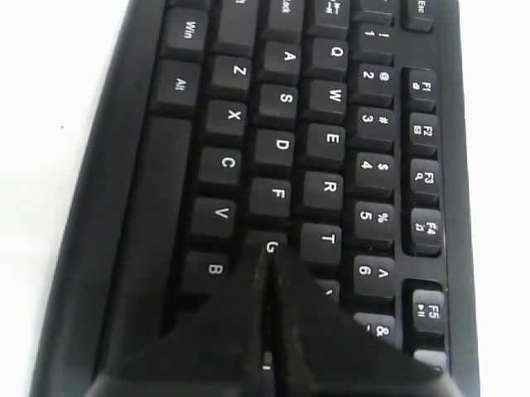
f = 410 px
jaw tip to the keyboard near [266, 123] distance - 2.5 in
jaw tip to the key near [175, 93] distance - 3.2 in
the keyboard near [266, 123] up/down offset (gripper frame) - 1.6 in up
